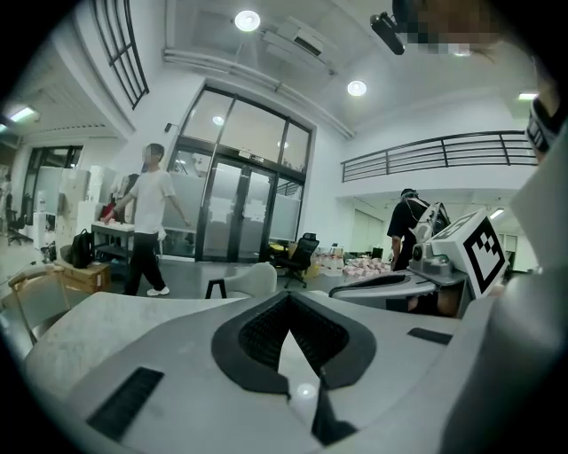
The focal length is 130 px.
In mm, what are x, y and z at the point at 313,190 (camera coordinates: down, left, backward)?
(-1005, -717, -3574)

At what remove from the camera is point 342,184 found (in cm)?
391.6

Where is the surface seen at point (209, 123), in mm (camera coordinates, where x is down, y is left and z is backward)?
(-2427, 1823, -2430)

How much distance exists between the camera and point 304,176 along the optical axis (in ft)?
12.220

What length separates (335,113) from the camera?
331.1 centimetres

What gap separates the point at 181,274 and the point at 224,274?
77.4cm

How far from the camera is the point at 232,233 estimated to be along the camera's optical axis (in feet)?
9.735

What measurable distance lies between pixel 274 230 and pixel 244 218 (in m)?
0.848

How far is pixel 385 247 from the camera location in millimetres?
5417

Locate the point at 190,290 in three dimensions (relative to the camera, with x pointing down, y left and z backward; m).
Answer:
(0.884, 1.344, -1.517)

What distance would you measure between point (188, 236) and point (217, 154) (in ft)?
6.267

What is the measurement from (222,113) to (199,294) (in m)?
3.901

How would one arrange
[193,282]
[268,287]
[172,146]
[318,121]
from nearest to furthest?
[268,287] < [193,282] < [172,146] < [318,121]

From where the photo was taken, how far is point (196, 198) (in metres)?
2.504

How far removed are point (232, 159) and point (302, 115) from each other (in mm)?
2398

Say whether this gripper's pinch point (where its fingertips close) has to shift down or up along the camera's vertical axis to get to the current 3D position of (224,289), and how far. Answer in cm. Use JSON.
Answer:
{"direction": "down", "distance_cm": 42.9}

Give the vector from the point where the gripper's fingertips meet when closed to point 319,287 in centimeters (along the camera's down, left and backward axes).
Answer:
(114.4, -60.7, -234.8)

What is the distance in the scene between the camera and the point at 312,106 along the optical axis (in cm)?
299.8

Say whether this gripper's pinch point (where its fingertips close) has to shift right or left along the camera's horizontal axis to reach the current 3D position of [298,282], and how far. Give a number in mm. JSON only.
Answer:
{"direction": "right", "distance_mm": 214}

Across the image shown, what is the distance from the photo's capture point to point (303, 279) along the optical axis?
2747mm

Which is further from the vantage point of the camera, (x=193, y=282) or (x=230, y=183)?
(x=230, y=183)

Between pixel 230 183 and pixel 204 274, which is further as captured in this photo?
pixel 230 183

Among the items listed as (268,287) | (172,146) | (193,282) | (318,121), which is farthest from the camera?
(318,121)

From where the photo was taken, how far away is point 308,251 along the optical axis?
2541mm

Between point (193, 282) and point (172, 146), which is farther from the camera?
point (172, 146)

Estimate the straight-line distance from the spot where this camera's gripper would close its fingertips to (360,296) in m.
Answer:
0.065

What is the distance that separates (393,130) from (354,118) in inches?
50.89
